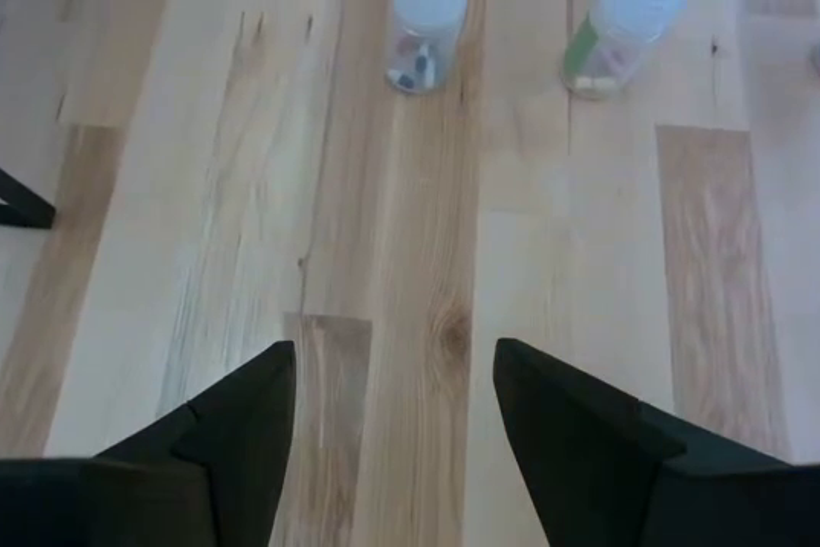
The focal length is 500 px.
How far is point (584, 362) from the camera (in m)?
0.216
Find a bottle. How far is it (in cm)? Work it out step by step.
Location: (411, 67)
Edge pixels: (388, 43), (455, 46)
Size in the image = sqrt((455 - 388)^2 + (46 - 43)^2) = 67 px
Physical size: about 3.3 cm
Depth = focal length * physical size / size in the image = 500 * 3.3 / 67 = 24.6 cm
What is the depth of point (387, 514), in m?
0.200
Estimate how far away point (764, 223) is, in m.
0.234
